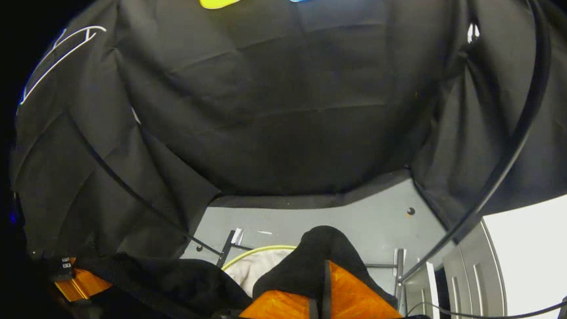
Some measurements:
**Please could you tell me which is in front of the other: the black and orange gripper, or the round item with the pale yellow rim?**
The gripper is in front of the round item

**Does the gap between the lens and the surface at (219, 138) exceed 200 centimetres?**
No

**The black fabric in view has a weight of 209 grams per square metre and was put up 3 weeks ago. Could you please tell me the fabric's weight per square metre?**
209 grams per square metre

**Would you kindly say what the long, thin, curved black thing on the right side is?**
A black cable or tube

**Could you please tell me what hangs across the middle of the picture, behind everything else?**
Black fabric

